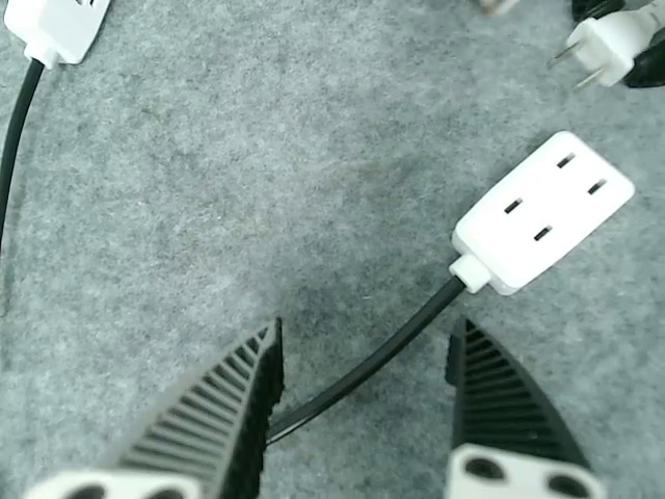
How far is the white outlet socket block seen at (542,213) from where the picture was taken in mm? Number only.
=> 145
Who's closer to the camera, point (43,468) or point (115,79)?
=> point (43,468)
Depth estimate for point (253,158), please. (Unit: mm) Number only.
=> 191
Where along the depth axis is point (403,224), counting from the camera in mm? Number only.
=> 173
Is it point (498,208) or point (131,168) that's farther from the camera?
=> point (131,168)
